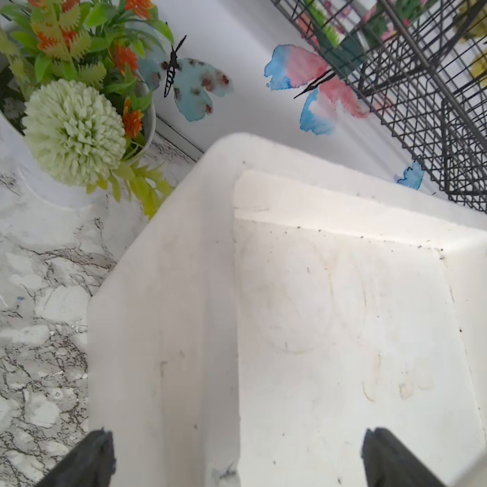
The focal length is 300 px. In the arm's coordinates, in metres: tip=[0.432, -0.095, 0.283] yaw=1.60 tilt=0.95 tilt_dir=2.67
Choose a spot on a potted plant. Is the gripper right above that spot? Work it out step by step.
Potted plant: at (68, 90)
Spot straight below the gripper: (225, 441)
Offset right in the picture ≈ -0.065 m
Offset up in the picture ≈ 0.188 m
Picture right, in the arm's axes = (cos(yaw), sin(yaw)) = (cos(1.60), sin(1.60)) = (-0.029, 1.000)
Picture up, in the arm's axes = (-sin(yaw), cos(yaw)) = (-1.000, -0.029)
Move = offset right × picture right + offset up × picture up = -0.065 × (-0.029, 1.000) + 0.188 × (-1.000, -0.029) = (-0.186, -0.070) m
Goal = tip + move = (0.432, -0.095) + (-0.186, -0.070) = (0.246, -0.165) m
Distance to move = √((-0.186)² + (-0.070)²) = 0.199 m
Lined up (within 0.02 m)? 0.199 ≥ 0.02, so no
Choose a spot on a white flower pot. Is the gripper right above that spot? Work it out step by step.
White flower pot: at (47, 191)
Spot straight below the gripper: (225, 441)
Offset right in the picture ≈ -0.069 m
Offset up in the picture ≈ 0.188 m
Picture right, in the arm's axes = (cos(yaw), sin(yaw)) = (cos(1.60), sin(1.60)) = (-0.029, 1.000)
Picture up, in the arm's axes = (-sin(yaw), cos(yaw)) = (-1.000, -0.029)
Move = offset right × picture right + offset up × picture up = -0.069 × (-0.029, 1.000) + 0.188 × (-1.000, -0.029) = (-0.186, -0.074) m
Goal = tip + move = (0.432, -0.095) + (-0.186, -0.074) = (0.246, -0.169) m
Distance to move = √((-0.186)² + (-0.074)²) = 0.200 m
Lined up (within 0.02 m)? 0.200 ≥ 0.02, so no
